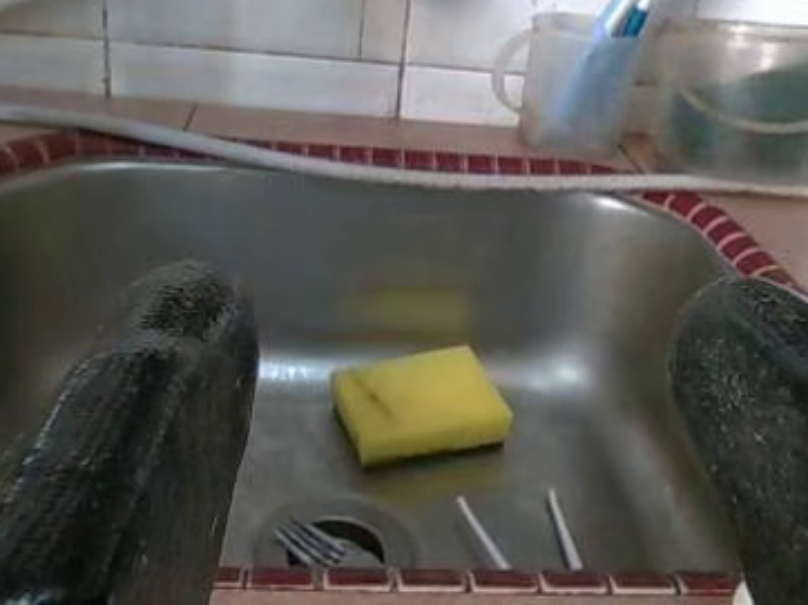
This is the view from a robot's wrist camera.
How far back from the lens is the yellow sponge at (420, 405) in cm? Just the number.

53.9

How long would the yellow sponge at (420, 405) be if I held it up to a ruler in cm? Just the number.

10.0

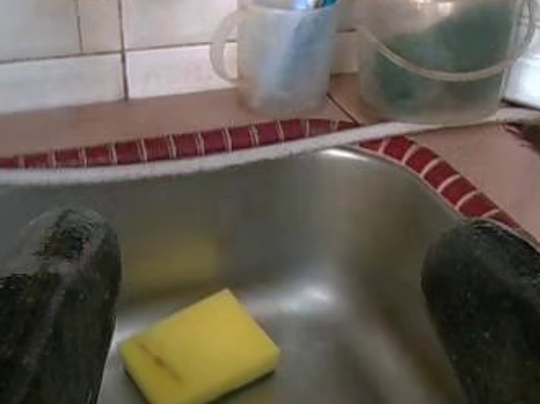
How far back from the lens is the yellow sponge at (198, 354) in cm? Just the number.

45.4

